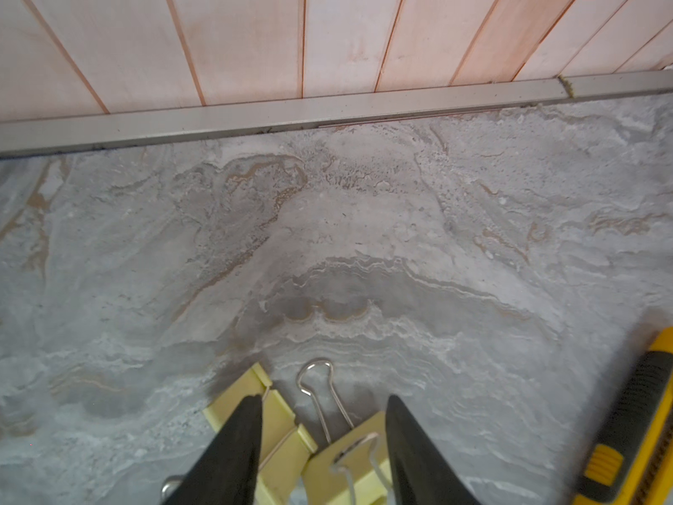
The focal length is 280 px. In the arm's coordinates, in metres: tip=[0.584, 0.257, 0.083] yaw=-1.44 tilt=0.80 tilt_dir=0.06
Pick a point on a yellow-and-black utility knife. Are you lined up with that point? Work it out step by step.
Yellow-and-black utility knife: at (652, 430)
Spot straight below the gripper: (317, 389)
Offset right in the image ≈ 0.183 m
Offset up in the image ≈ -0.019 m
Image right, in the arm's axes = (cos(yaw), sin(yaw)) = (cos(-1.44), sin(-1.44)) = (0.130, -0.991)
Image up, in the arm's axes = (-sin(yaw), cos(yaw)) = (0.991, 0.130)
Move = offset right · image right + offset up · image up = 0.183 · (0.130, -0.991) + (-0.019) · (0.991, 0.130) = (0.005, -0.184) m
Target = tip + move = (0.584, 0.257) + (0.005, -0.184) = (0.589, 0.073) m
Length of the move = √(0.005² + (-0.184)²) = 0.184 m
Lined up (within 0.02 m)? 0.184 ≥ 0.02, so no
